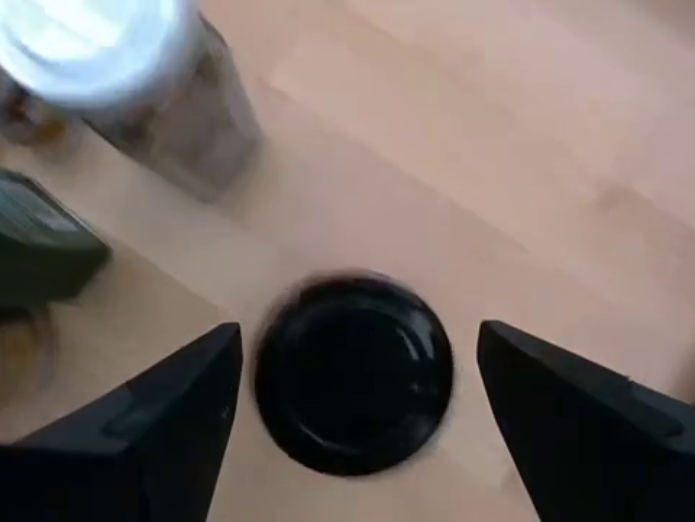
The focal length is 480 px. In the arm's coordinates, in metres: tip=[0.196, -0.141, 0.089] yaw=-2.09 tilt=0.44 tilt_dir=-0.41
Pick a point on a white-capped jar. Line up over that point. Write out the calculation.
White-capped jar: at (99, 44)
Going straight down, the gripper lands at: (358, 320)
Gap right in the picture ≈ -0.063 m
Gap up in the picture ≈ 0.069 m
Picture right, in the arm's axes = (cos(yaw), sin(yaw)) = (cos(-2.09), sin(-2.09)) = (-0.496, -0.868)
Picture up, in the arm's axes = (-sin(yaw), cos(yaw)) = (0.868, -0.496)
Move = gap right × picture right + gap up × picture up = -0.063 × (-0.496, -0.868) + 0.069 × (0.868, -0.496) = (0.091, 0.020) m
Goal = tip + move = (0.196, -0.141) + (0.091, 0.020) = (0.287, -0.121) m
Length of the move = √(0.091² + 0.020²) = 0.093 m
Lined up already (within 0.02 m)? 0.093 ≥ 0.02, so no
